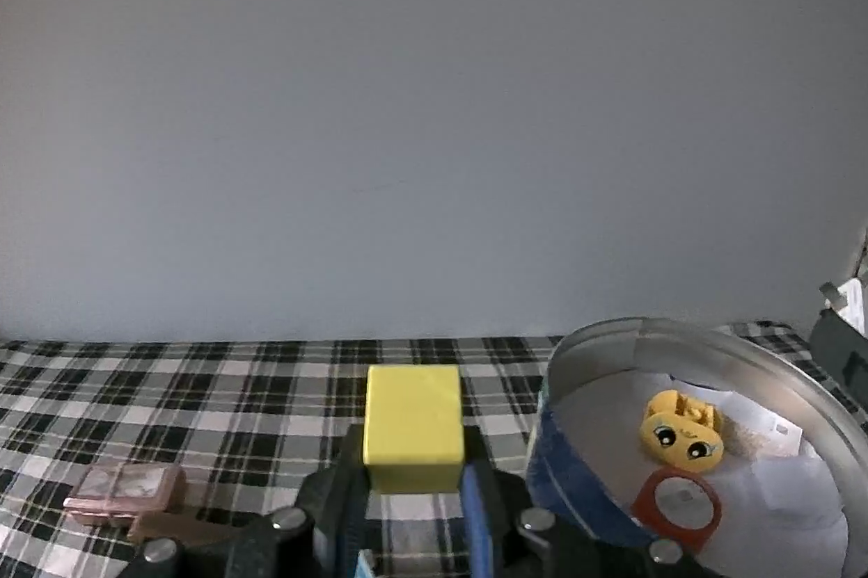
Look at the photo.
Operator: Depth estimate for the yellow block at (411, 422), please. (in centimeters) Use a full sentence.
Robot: In this image, the depth of the yellow block at (411, 422) is roughly 10.5 cm.
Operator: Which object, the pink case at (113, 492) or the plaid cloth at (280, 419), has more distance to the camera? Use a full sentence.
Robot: Between the pink case at (113, 492) and the plaid cloth at (280, 419), the one lying at greater depth is the plaid cloth.
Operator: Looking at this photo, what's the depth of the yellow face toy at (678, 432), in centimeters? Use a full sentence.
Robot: The estimated depth of the yellow face toy at (678, 432) from the camera is 22.9 cm.
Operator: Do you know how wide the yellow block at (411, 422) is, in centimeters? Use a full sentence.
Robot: The breadth of the yellow block at (411, 422) is about 2.5 cm.
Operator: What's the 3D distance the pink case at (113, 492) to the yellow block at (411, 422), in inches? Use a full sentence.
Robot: Measured point to point, the pink case at (113, 492) and the yellow block at (411, 422) are 7.9 in apart.
